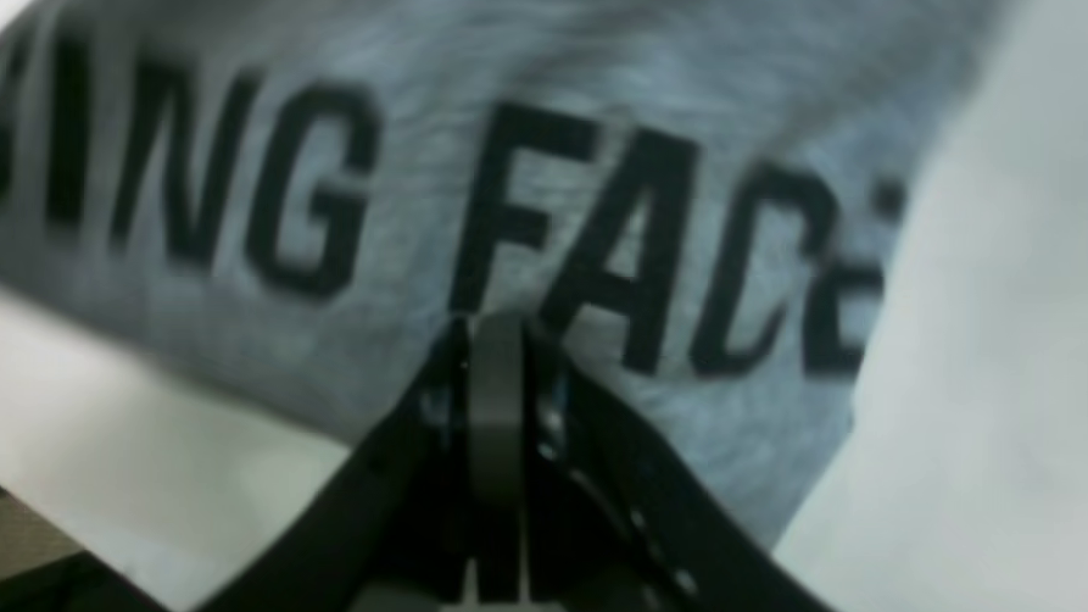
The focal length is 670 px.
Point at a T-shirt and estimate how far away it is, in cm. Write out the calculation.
Pixel: (278, 161)
Edges: (0, 34), (887, 255)
Span in pixels = √((887 - 0)² + (255 - 34)²) = 914 px
True span ≈ 20.7 cm
Distance from the camera = focal length × true span / span in pixels = 670 × 20.7 / 914 = 15.2 cm
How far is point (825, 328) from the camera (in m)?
0.148
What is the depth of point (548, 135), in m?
0.146
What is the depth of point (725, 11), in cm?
14.3
